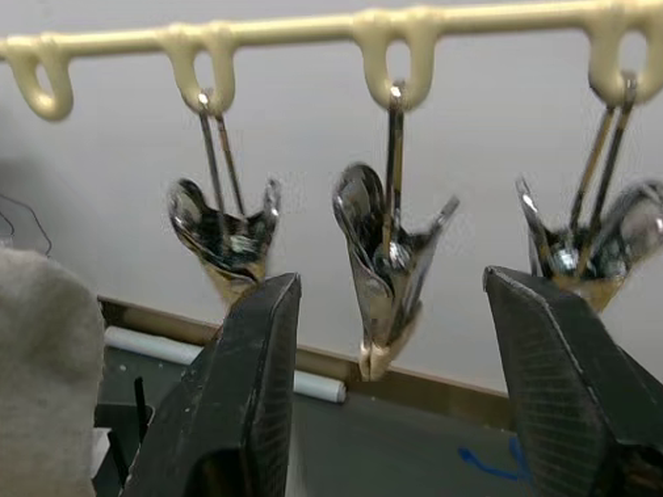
The distance between the lens and point (206, 436) is 6.3 cm.
Judging by eye, point (533, 446) is 8.0 cm from the camera.
The real-world distance between point (74, 453) and point (42, 436) is approximately 1.5 cm.
The actual distance between point (206, 436) and point (532, 358) is close to 5.1 cm.
Seen from the camera, point (0, 299) lies at a depth of 19.5 cm.
